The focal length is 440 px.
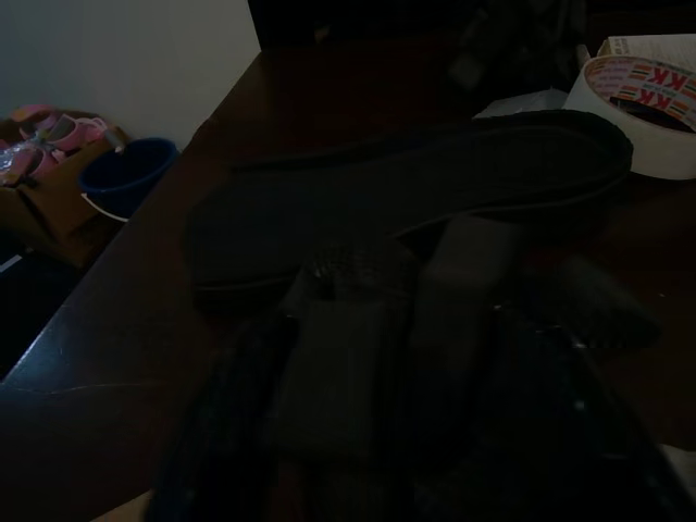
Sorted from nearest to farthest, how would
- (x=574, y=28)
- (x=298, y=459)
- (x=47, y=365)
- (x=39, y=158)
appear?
1. (x=298, y=459)
2. (x=47, y=365)
3. (x=574, y=28)
4. (x=39, y=158)

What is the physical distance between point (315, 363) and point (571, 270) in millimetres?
107

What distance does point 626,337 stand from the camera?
0.423ft

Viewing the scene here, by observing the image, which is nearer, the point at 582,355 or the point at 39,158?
the point at 582,355

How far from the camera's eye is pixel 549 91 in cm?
29.5

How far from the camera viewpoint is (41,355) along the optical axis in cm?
21.1

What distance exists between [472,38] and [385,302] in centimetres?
26.2

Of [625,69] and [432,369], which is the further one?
[625,69]

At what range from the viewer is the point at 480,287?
0.347ft

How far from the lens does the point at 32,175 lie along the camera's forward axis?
1126 millimetres

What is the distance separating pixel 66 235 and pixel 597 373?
1.397 m

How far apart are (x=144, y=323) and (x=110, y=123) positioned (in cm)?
134.0

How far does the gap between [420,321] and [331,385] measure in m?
0.033

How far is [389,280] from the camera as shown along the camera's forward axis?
0.108 meters

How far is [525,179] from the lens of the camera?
0.206 meters

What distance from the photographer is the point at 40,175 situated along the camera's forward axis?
112.5 cm

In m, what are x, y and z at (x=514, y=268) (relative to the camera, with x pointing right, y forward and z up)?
(0.042, 0.114, -0.002)

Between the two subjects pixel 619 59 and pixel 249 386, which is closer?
pixel 249 386

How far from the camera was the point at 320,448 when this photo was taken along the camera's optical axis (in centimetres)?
6.7

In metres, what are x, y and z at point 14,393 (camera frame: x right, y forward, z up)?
(-0.152, 0.197, -0.061)

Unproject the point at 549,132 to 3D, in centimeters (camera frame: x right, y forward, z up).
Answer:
(10.1, 22.4, 6.5)

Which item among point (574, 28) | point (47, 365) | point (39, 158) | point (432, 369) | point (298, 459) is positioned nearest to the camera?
point (298, 459)
